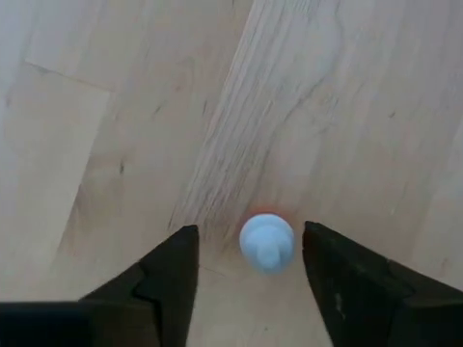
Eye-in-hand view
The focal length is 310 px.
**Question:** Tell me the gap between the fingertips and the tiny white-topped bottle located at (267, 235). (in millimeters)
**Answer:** About 25 mm straight-line.

